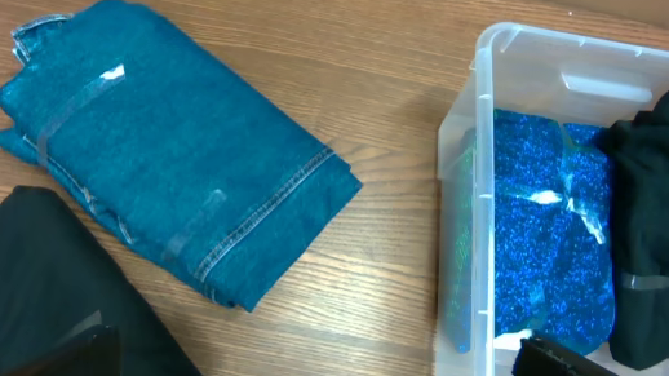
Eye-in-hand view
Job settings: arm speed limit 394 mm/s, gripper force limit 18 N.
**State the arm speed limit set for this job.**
The arm speed limit is 394 mm/s.

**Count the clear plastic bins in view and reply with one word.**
One

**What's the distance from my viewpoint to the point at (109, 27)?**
That's 376 mm.

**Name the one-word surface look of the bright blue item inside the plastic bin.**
Glittery

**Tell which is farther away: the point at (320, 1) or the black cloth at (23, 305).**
The point at (320, 1) is farther.

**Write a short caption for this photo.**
Folded fabrics held with clear tape lie on a wooden table beside a clear plastic bin holding more of them.

